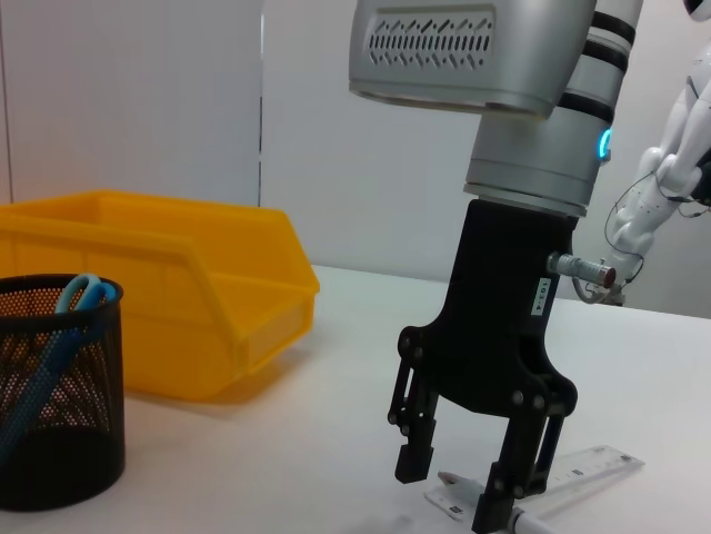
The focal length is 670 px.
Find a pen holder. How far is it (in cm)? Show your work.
Location: (50, 406)
Edge pixels: (62, 274), (62, 506)
Size in the image = 506 − 274 = 232 px
True size ≈ 12.9 cm
Depth = focal length × true size / size in the image = 670 × 12.9 / 232 = 37.3 cm
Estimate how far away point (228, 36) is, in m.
0.774
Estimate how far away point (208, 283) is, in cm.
43.3
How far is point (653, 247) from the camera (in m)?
2.338
